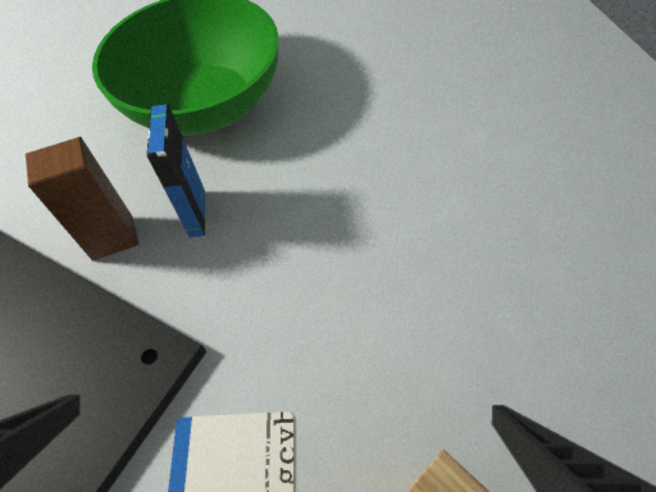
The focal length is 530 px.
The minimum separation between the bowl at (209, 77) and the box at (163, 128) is 2cm.
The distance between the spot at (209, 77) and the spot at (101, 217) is 14cm.
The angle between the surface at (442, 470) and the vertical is 90 deg.
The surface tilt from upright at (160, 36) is 28 deg.
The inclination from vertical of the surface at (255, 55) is 39 deg.
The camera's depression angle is 57 deg.
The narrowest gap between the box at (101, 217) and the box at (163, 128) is 3cm.
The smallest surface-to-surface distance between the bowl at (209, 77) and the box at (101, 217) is 4cm.
